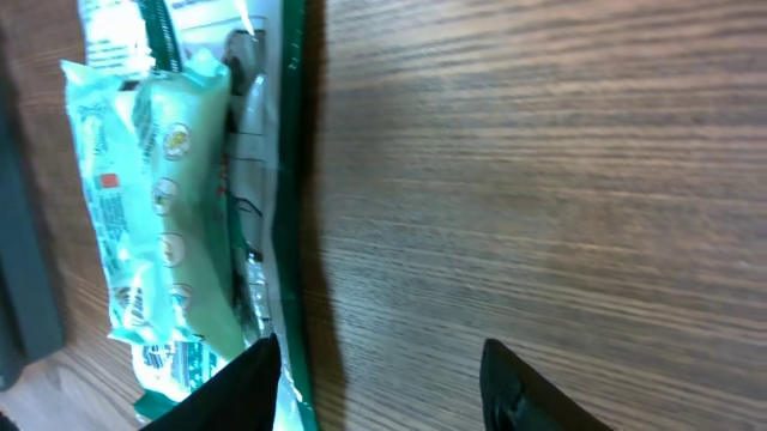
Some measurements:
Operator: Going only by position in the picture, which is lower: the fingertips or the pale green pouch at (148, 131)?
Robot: In the picture, the fingertips appear lower than the pale green pouch at (148, 131).
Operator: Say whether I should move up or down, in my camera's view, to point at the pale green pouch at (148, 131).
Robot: In the wrist camera image, pointing straight at the pale green pouch at (148, 131) requires the gripper to move up.
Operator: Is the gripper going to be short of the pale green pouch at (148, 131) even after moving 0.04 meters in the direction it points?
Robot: Yes
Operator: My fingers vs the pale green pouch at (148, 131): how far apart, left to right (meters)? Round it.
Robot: In the left-right direction, the pale green pouch at (148, 131) is displaced from the claw by 0.08 meters left.
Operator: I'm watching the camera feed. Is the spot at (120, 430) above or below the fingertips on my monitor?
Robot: The spot at (120, 430) appears below the fingertips in the picture.
